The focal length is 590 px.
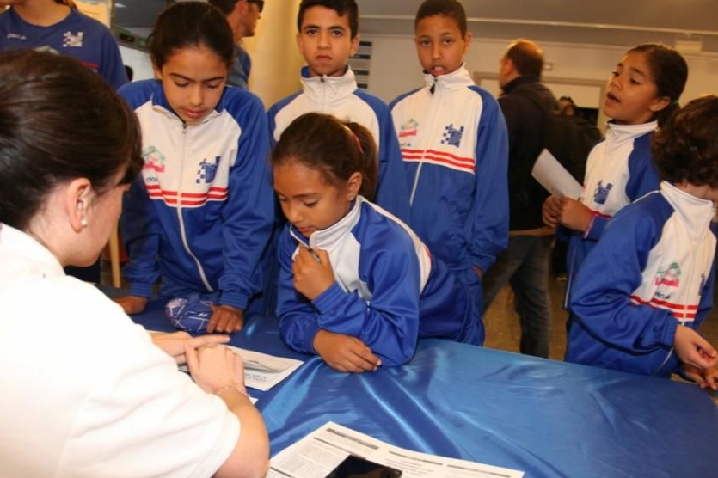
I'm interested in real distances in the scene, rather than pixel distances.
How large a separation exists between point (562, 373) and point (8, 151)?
1.28 metres

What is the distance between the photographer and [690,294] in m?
1.68

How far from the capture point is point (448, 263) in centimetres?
227

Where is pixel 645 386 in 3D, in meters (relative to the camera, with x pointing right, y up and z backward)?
(0.71, -0.36, -1.44)

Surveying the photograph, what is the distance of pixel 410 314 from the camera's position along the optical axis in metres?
1.47

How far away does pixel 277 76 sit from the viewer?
421 cm

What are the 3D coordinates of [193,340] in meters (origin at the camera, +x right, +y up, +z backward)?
(-0.34, -0.21, -1.21)

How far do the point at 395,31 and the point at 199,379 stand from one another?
1006cm

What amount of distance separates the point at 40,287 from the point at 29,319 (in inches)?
1.8

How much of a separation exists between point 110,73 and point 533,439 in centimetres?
204

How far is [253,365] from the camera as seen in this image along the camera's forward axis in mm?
1392

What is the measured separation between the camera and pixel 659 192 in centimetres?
171

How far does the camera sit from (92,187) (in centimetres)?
86

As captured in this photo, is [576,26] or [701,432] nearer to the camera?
[701,432]

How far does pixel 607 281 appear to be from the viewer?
1.59 meters

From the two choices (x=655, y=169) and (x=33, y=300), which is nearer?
(x=33, y=300)

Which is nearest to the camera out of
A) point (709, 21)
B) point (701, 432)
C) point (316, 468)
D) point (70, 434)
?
point (70, 434)

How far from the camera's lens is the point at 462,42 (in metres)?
2.36

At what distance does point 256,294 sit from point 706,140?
1.41m

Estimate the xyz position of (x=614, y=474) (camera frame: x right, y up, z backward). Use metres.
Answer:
(0.46, -0.43, -1.05)

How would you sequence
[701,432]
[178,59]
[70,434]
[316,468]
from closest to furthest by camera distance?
[70,434] < [316,468] < [701,432] < [178,59]

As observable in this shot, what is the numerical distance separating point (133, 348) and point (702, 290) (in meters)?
1.70

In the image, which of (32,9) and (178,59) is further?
(32,9)
